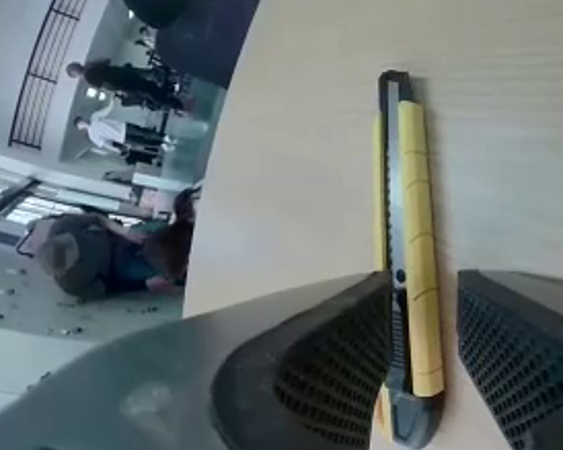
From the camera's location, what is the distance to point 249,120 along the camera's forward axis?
0.359 meters

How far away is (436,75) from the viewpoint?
0.129 metres

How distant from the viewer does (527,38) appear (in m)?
0.083

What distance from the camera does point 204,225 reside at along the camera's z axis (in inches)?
18.93

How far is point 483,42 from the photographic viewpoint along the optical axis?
0.103m

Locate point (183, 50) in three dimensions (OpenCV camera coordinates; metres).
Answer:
(-0.255, -0.380, 0.695)

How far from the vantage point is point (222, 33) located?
659 millimetres

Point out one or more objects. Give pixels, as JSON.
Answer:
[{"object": "knife", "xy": [409, 214]}]

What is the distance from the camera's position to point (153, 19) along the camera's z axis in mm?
644

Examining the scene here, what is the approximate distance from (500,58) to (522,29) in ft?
0.056

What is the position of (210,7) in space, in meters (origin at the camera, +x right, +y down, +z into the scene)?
(-0.196, -0.457, 0.624)

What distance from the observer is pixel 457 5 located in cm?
11.5
